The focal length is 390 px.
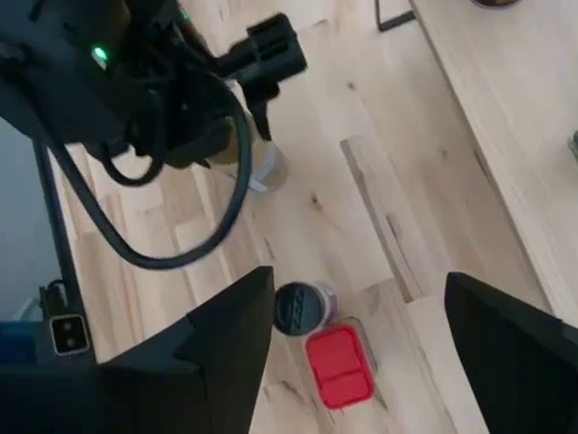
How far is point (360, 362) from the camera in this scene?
1.078 ft

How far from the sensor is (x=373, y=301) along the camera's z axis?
0.41 meters

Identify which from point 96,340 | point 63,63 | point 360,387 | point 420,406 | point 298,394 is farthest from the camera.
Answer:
point 96,340

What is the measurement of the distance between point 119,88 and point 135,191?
0.33m

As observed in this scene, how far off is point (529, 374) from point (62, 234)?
22.37 inches

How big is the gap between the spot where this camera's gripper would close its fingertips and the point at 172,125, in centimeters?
18.9

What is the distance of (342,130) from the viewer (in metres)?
0.45

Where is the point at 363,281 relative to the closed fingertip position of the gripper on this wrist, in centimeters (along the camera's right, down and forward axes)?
(6.0, 5.0, 31.0)

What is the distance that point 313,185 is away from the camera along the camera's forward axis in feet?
1.48

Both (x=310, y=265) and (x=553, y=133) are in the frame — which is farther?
(x=310, y=265)

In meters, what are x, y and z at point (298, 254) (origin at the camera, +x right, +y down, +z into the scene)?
(0.011, 0.043, 0.441)

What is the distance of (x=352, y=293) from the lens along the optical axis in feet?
1.38

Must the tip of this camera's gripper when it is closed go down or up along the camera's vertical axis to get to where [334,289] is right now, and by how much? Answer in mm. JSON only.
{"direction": "down", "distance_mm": 60}

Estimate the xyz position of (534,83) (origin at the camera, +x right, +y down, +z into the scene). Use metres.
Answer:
(0.178, -0.097, 0.267)

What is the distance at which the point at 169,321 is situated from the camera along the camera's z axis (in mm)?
469

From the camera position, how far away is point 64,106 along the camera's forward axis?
0.20 m

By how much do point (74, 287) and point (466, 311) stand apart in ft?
1.73

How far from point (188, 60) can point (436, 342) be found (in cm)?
34.1

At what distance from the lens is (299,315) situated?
1.040 feet

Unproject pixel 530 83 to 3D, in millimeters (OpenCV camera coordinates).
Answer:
(175, -97, 267)

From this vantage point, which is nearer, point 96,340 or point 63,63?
point 63,63

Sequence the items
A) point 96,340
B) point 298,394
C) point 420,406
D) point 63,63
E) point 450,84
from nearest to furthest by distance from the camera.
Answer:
point 63,63
point 450,84
point 420,406
point 298,394
point 96,340

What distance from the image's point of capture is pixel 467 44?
0.932 ft

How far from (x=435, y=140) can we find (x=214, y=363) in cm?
41.4

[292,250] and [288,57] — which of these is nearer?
[288,57]

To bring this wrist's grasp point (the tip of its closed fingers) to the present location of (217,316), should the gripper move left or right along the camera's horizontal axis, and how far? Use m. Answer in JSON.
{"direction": "left", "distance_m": 0.034}

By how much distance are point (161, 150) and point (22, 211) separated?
1617mm
